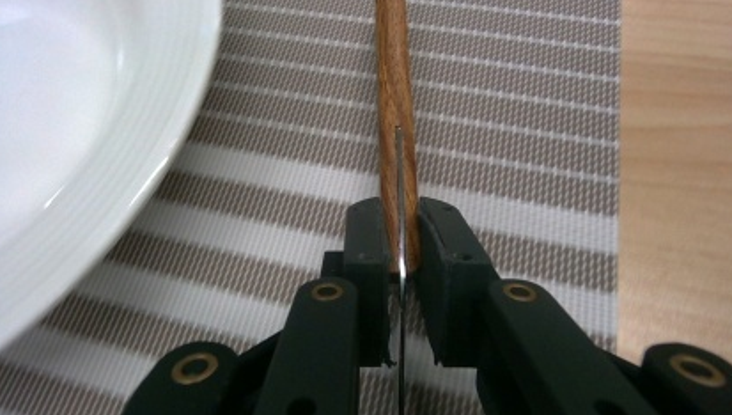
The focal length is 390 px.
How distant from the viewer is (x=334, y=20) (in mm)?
150

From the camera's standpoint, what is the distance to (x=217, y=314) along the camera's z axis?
114mm

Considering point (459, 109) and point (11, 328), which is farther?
point (459, 109)

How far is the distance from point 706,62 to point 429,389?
5.63 inches

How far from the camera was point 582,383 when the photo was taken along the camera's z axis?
0.160 feet

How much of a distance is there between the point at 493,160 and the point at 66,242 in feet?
0.39

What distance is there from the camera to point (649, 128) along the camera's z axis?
0.12 metres

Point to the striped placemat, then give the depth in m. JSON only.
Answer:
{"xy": [488, 110], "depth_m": 0.131}

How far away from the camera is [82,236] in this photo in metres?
0.09

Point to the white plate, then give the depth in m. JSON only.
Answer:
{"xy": [71, 110], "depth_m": 0.136}

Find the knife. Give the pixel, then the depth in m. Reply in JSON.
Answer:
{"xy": [396, 130], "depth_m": 0.097}

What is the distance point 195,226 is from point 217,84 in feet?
0.18

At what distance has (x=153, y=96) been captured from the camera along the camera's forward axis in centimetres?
10.6

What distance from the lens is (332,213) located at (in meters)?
0.12

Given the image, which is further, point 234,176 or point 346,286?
point 234,176

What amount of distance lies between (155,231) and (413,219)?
0.285 feet

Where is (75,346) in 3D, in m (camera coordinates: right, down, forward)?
(-0.087, 0.042, 0.114)

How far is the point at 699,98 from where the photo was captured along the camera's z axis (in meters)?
0.13

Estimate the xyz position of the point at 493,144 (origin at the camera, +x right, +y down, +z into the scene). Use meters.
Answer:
(0.042, -0.021, 0.126)
